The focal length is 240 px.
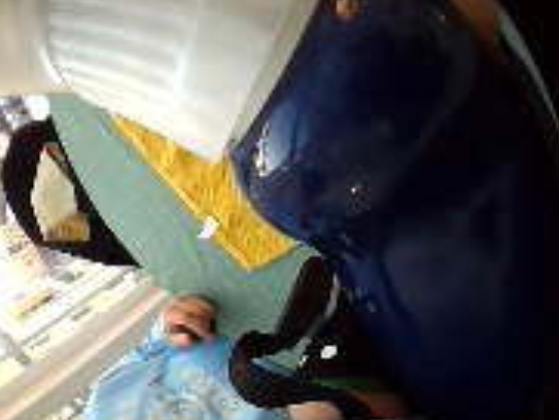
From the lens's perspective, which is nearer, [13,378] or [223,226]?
[223,226]

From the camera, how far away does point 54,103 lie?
0.873ft

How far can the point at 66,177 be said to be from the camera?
1.496 ft

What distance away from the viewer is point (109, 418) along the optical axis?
26.6 centimetres

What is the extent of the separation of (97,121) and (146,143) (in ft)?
0.334

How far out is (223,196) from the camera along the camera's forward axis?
0.859 ft

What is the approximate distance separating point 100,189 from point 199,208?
0.710ft

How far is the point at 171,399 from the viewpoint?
1.096ft

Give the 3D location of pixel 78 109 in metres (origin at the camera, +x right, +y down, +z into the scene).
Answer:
(-0.274, -0.168, 0.260)

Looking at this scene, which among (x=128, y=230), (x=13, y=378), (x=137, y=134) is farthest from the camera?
(x=13, y=378)

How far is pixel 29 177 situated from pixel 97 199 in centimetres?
41.9

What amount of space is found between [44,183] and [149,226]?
44.6cm

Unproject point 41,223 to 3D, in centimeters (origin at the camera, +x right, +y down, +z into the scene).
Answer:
(-66.3, 1.7, 45.4)

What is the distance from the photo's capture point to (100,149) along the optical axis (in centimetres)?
28.8

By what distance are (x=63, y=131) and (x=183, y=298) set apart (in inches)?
14.67

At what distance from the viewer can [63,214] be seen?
1.564 ft

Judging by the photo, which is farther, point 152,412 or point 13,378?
point 13,378

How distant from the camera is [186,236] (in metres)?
0.313

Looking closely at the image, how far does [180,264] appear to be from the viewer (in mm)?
349

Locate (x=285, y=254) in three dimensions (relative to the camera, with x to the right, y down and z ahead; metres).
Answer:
(0.008, 0.048, 0.271)

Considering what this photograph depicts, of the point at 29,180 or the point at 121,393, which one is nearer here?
the point at 121,393

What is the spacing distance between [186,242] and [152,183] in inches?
3.81

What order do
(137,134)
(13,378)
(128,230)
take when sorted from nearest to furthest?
(137,134) → (128,230) → (13,378)
